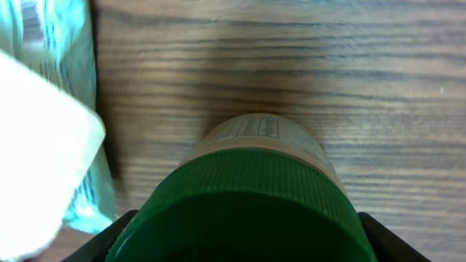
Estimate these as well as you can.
How far up or down in the gripper frame must the TCP shift to be aligned with the teal packet? Up: 65mm.
How far ahead of the fingertips, along the approach axis, is the teal packet? Around 54mm.
Test item: indicate whether the teal packet is located left or right of the gripper. Left.
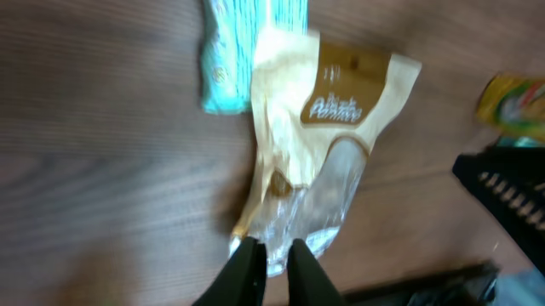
How far up or down in the gripper frame must the TCP shift to be aligned with the teal packet? Up: 73mm.
How far ahead of the fingertips, along the approach axis, is the teal packet? Around 108mm.
Test item: indicate whether the teal packet is located left or right of the gripper. Left.
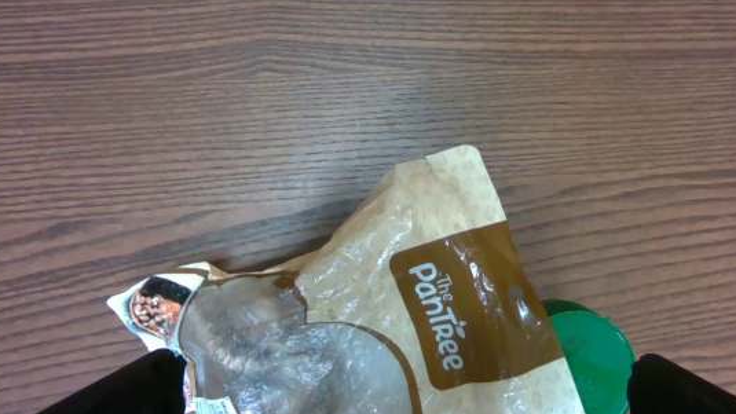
How far ahead of the fingertips, along the approach axis, is the green-lidded jar? Around 93mm.
Test item: indicate whether the green-lidded jar is located left or right of the gripper. Right.
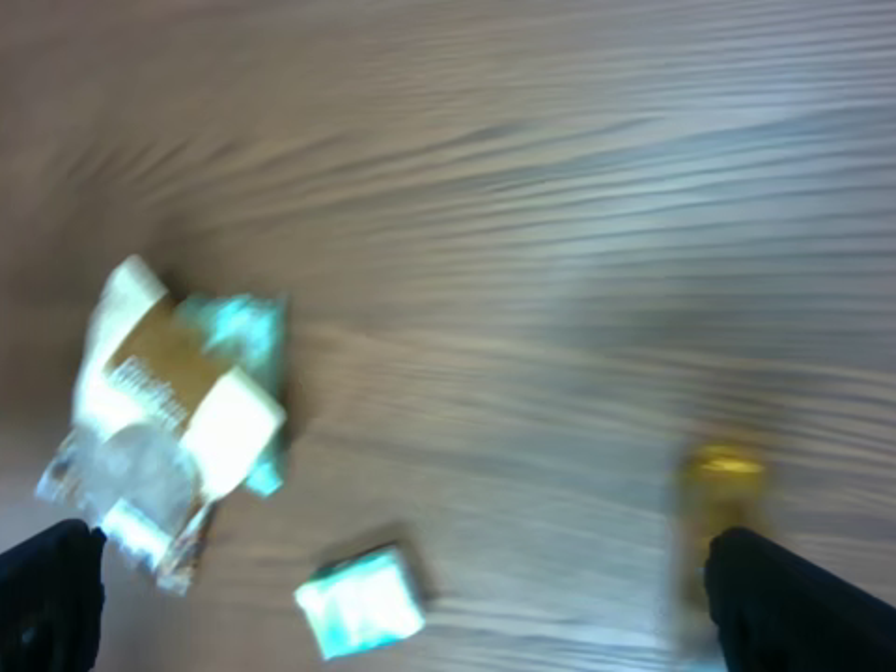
How far ahead of the fingertips, along the approach axis, is the teal packet at (357, 598)? Around 206mm.
Test item: indicate whether the teal packet at (357, 598) is located left or right of the gripper. Left.
